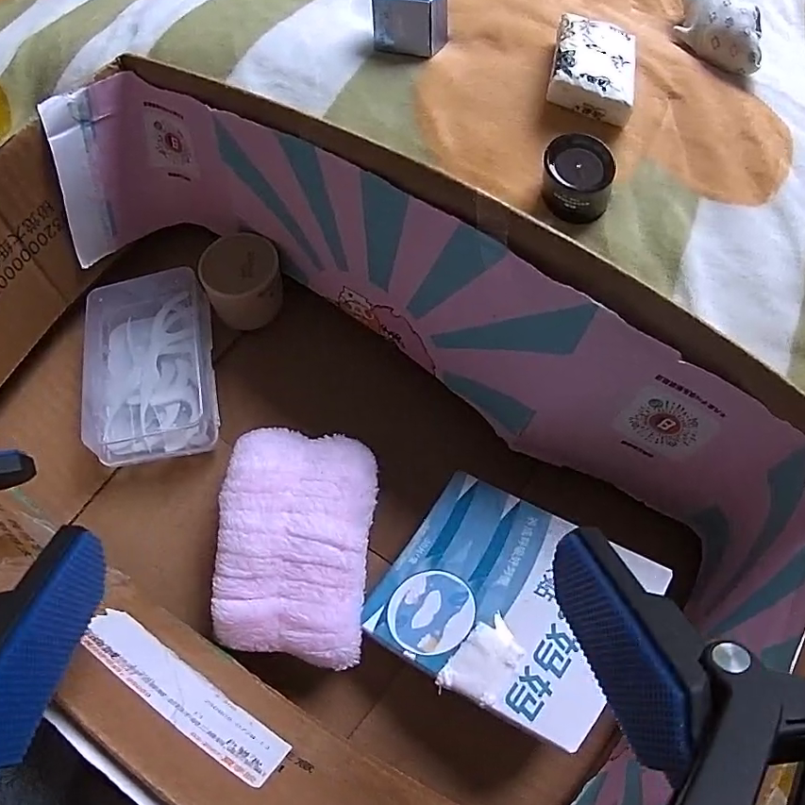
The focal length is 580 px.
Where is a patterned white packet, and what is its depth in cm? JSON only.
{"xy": [594, 72], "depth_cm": 24.0}
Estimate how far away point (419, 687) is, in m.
0.179
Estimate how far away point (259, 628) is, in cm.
16.3
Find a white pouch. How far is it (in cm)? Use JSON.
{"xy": [721, 29], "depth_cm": 24.1}
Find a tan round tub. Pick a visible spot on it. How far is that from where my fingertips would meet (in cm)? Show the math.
Where the fingertips would meet: at (326, 530), depth ≈ 12.9 cm
Tan round tub: at (242, 279), depth ≈ 21.8 cm
Ahead = object depth - fingertip depth = 21.8 - 12.9 = 8.9 cm
Right of the fingertips ≈ -3.2 cm
Down from the fingertips ≈ -7.1 cm
Straight-line distance = √(ahead² + right² + down²) = √(8.9² + (-3.2)² + (-7.1)²) = 11.8 cm
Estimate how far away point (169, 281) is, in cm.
23.5
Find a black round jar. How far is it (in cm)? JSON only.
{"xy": [579, 176], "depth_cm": 22.3}
